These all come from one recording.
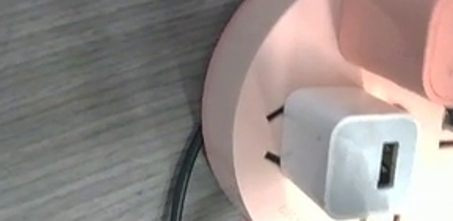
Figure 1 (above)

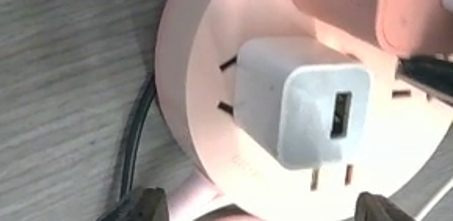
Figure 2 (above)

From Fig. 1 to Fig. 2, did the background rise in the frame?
Yes.

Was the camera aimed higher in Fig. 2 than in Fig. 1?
No.

